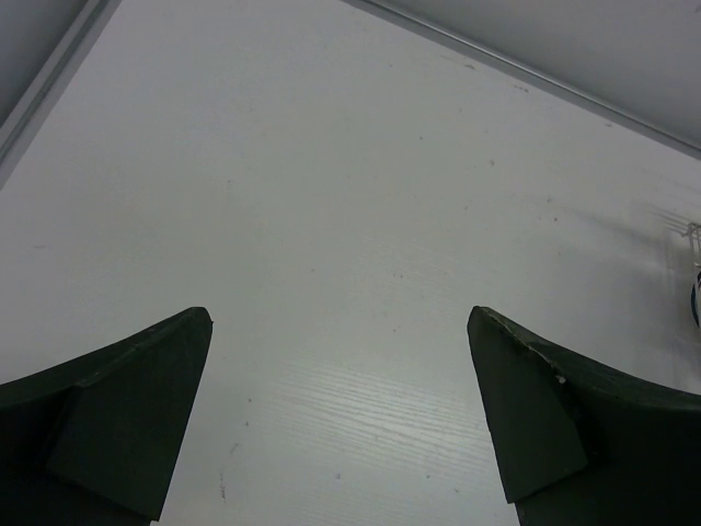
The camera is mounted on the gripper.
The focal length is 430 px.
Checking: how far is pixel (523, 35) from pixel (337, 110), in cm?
32.5 centimeters

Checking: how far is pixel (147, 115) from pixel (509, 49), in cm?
49.9 centimeters

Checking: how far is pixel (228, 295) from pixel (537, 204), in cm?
37.3 centimeters

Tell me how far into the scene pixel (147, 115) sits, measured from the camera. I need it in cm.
42.0 centimeters

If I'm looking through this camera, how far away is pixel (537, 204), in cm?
51.6 centimeters

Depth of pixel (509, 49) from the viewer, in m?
0.612 meters

